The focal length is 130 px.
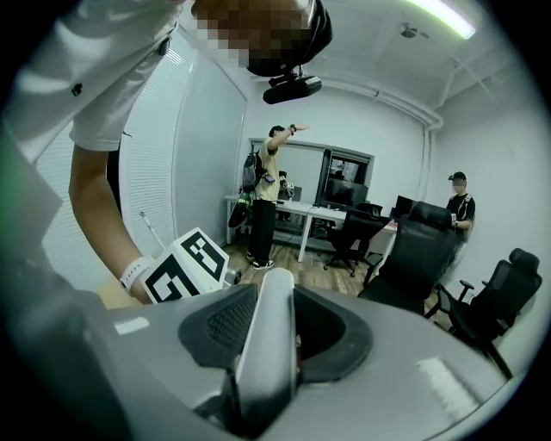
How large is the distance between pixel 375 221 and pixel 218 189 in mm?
1981

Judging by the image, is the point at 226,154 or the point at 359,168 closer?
the point at 226,154

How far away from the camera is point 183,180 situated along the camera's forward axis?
3.605ft

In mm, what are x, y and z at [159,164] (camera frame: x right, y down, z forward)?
(-921, -472, 802)

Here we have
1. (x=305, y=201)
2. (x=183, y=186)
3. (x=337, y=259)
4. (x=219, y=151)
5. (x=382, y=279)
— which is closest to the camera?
(x=382, y=279)

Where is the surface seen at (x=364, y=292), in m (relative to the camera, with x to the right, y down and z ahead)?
(0.641, 0.495, 0.753)

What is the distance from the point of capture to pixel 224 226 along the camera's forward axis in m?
2.039

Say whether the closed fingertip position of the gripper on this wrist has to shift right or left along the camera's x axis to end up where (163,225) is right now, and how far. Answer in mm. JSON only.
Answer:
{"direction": "left", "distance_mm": 971}

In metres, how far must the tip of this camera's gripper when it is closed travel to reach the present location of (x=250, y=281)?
1.409

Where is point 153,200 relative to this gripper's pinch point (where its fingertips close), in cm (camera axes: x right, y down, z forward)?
(-95.8, -23.2, 71.6)

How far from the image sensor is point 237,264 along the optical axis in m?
1.603

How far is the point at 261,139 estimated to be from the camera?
7.142ft

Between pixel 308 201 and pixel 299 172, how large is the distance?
557mm

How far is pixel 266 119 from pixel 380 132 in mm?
2084

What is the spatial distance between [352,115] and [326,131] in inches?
22.81

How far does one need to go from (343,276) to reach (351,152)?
2.048m

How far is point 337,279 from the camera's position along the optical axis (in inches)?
60.12

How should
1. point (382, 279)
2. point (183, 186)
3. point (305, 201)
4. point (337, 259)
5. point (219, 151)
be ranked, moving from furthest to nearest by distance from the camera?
point (305, 201) → point (337, 259) → point (219, 151) → point (183, 186) → point (382, 279)

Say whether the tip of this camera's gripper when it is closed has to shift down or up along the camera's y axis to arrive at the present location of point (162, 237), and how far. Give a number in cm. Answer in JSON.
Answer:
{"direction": "down", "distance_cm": 7.8}

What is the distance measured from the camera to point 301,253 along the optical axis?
179.1 cm

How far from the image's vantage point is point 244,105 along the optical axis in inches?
68.62

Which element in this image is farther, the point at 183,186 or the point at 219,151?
the point at 219,151

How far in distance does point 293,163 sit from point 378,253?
239.6 cm

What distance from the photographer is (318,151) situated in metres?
2.119

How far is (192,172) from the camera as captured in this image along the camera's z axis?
1185 mm

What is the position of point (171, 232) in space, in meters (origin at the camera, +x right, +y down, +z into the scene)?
(-0.976, 0.099, 1.062)
